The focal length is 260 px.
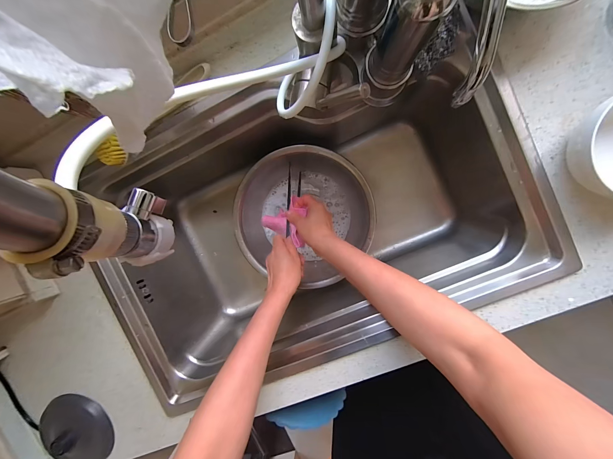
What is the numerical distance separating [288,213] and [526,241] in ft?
1.207

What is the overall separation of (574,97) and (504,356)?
0.341 metres

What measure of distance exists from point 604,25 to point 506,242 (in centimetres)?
28.7

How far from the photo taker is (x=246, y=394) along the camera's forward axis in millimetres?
317

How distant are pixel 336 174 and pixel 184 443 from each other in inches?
19.56

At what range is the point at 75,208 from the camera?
0.099 metres

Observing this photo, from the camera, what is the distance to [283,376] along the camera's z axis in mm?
423

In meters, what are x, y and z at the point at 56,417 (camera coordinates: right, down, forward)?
(-0.442, 0.332, 0.462)

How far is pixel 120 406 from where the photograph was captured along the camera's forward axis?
45.8 cm

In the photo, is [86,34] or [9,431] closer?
[86,34]

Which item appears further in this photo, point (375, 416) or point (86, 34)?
point (375, 416)

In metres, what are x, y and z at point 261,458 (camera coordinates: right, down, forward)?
(-0.230, 1.172, 1.337)

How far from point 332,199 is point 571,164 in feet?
1.236

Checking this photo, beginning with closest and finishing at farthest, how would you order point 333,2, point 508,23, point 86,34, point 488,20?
point 86,34
point 488,20
point 333,2
point 508,23

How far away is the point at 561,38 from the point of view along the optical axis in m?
0.330

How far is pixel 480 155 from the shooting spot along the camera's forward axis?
15.54 inches

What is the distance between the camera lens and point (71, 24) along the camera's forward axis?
68mm

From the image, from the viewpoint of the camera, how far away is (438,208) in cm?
55.7

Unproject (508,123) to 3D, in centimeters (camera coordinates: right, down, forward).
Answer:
(26.4, -13.9, 34.2)

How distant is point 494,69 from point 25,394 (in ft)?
2.995

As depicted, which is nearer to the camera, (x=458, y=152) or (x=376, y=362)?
(x=376, y=362)

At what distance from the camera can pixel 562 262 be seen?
1.140ft

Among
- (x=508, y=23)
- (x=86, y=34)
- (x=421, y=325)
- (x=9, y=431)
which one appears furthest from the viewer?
(x=9, y=431)
